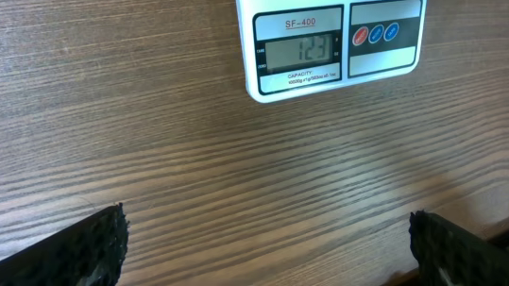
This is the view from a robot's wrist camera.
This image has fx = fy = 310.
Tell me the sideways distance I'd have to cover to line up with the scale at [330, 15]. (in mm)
Right by 39 mm.
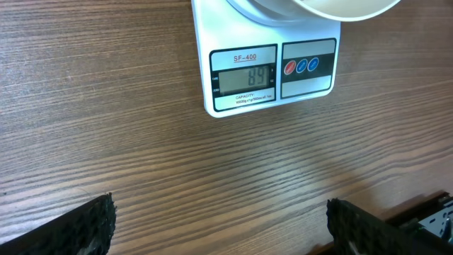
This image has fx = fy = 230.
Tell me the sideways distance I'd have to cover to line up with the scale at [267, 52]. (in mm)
Right by 39 mm.
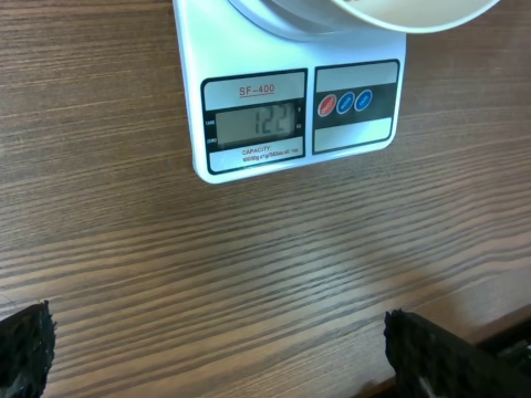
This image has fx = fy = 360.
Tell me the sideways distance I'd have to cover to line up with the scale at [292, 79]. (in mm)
Right by 39 mm.
